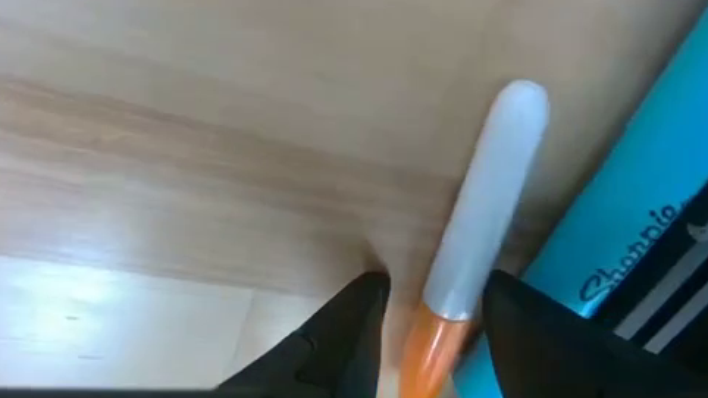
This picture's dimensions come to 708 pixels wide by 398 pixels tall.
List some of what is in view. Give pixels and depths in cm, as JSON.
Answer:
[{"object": "blue marker", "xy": [648, 188], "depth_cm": 8.1}, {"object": "white-barrelled marker", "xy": [479, 237], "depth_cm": 9.2}]

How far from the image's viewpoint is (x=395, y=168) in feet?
0.288

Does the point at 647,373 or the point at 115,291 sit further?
the point at 115,291

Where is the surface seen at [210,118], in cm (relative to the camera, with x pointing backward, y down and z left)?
(-7.7, -1.3, 2.3)

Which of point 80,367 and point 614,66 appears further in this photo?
point 80,367

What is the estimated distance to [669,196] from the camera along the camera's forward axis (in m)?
0.080

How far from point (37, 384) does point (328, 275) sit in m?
0.069

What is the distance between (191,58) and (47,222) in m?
0.040

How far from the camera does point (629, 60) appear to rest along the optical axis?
81mm

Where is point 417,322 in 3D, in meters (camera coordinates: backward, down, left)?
(-0.107, 0.028, -0.015)

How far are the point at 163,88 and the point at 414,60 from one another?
0.039 m

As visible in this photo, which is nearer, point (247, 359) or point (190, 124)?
point (190, 124)

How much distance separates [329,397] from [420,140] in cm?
4.7

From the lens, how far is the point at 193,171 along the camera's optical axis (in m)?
0.082

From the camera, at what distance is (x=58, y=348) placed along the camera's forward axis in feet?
0.338

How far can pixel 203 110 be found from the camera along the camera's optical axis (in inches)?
3.01

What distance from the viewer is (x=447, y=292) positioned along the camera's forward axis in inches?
3.90

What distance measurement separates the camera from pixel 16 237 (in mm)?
85
